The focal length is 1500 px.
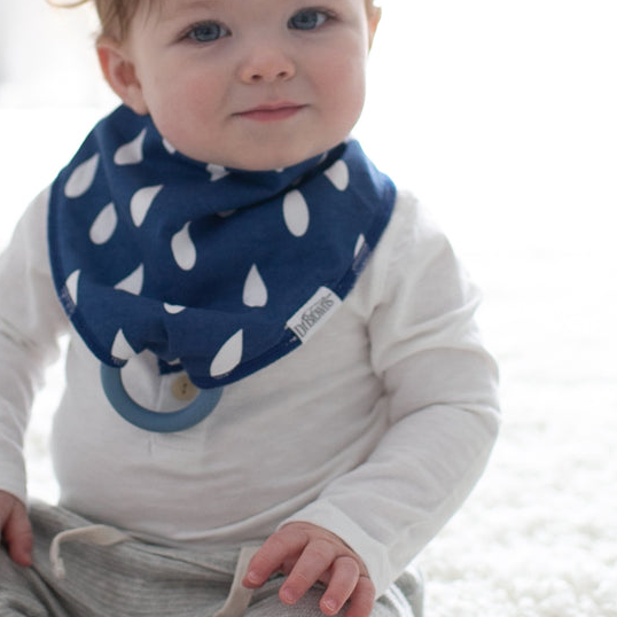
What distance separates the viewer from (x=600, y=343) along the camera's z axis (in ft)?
4.86

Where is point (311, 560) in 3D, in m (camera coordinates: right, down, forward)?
(0.00, 0.12, 0.72)

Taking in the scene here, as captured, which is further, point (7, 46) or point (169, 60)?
point (7, 46)

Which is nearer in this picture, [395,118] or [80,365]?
[80,365]

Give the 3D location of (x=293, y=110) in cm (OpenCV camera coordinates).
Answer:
(-1, -10, 79)

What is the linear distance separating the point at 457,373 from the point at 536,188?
146 cm

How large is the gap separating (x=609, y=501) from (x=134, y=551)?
42 centimetres

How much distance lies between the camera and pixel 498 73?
3018 mm

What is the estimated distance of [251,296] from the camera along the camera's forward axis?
0.81 meters

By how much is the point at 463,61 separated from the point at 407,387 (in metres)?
2.25

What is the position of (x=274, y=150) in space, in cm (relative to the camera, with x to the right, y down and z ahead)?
(-2, -8, 80)

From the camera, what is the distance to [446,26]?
9.61 feet

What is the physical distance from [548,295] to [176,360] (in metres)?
0.90

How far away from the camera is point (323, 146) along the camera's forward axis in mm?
811

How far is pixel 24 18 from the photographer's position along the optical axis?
3054 millimetres

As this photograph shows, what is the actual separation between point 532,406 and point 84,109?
189cm

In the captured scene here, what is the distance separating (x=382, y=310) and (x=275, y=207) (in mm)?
82

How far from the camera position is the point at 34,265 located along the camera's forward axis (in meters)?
0.89

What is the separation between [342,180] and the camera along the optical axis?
0.83m

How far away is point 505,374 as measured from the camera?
4.56ft
